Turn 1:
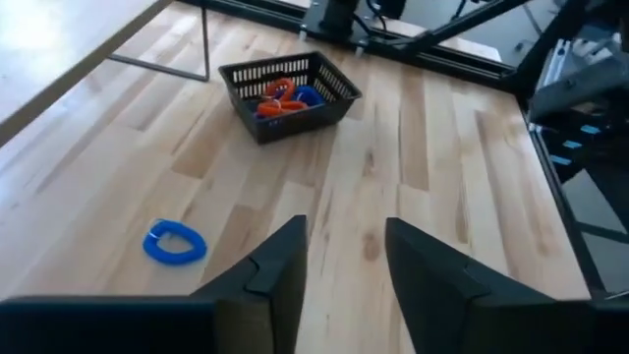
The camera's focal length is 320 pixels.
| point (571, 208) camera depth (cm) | 43 |
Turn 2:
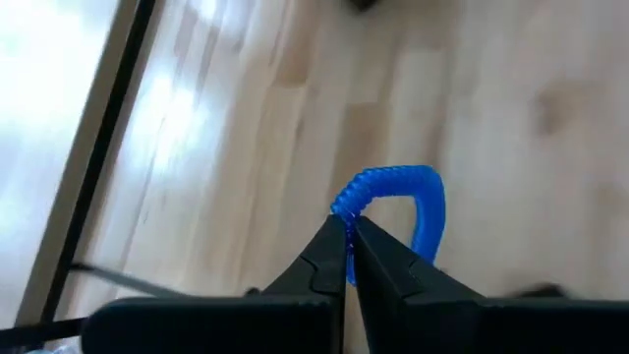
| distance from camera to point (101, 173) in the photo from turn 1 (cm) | 33 |
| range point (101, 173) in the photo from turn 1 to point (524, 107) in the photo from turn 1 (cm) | 67 |
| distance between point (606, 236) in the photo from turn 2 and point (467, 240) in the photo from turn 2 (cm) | 7 |
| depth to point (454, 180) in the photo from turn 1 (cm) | 43 |
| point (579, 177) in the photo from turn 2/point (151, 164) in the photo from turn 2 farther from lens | point (151, 164) in the photo from turn 2 |
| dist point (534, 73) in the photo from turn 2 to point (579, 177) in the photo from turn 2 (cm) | 8 |
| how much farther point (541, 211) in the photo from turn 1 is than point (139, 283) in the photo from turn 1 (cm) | 15 |
